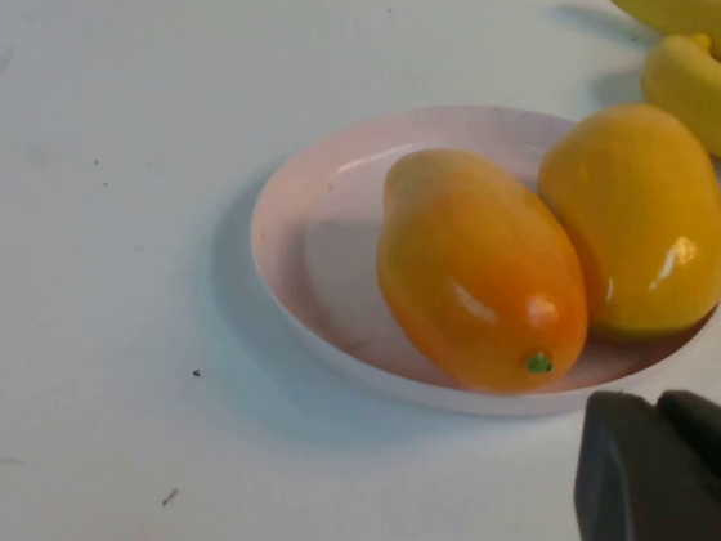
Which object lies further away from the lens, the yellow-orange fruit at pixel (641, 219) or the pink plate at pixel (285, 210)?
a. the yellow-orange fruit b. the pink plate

b

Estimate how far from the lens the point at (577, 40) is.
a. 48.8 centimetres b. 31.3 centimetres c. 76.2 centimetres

a

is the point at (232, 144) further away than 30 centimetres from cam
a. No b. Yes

b

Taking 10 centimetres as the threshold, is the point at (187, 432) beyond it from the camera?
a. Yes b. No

a

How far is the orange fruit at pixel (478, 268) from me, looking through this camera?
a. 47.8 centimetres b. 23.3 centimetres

b

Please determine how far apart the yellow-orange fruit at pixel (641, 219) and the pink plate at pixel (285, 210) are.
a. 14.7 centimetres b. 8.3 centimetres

a

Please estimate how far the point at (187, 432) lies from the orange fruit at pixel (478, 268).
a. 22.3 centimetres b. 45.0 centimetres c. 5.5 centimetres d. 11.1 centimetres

d

